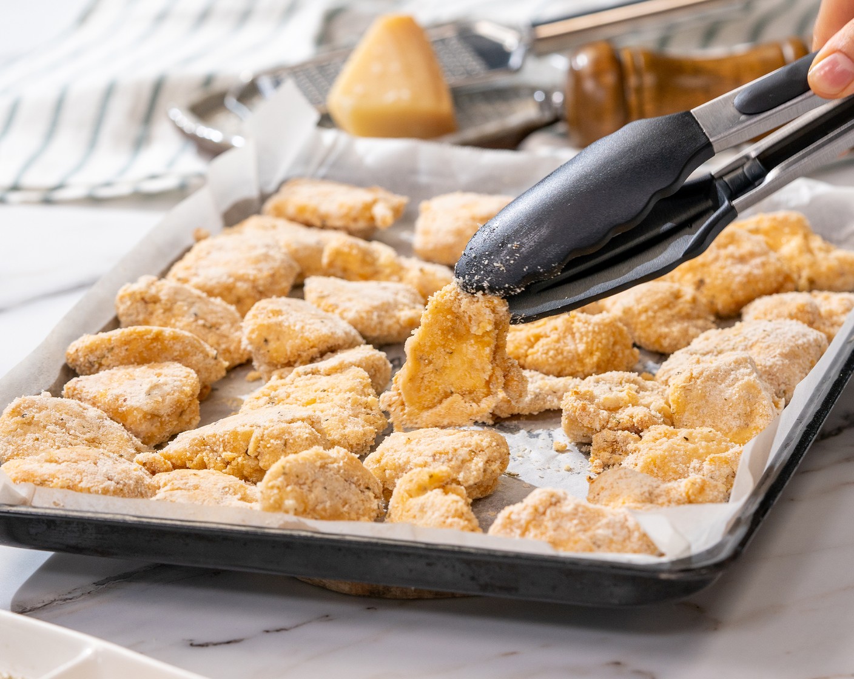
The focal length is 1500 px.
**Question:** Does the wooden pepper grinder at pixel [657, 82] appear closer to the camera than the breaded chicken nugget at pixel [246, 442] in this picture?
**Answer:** No.

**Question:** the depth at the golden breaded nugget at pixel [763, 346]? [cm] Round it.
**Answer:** 62 cm.

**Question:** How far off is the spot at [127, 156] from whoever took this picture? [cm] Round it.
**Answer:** 97 cm.

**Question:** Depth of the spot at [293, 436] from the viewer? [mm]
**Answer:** 566 mm.

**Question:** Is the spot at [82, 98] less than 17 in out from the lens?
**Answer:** No.

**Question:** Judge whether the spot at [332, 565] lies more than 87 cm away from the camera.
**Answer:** No.

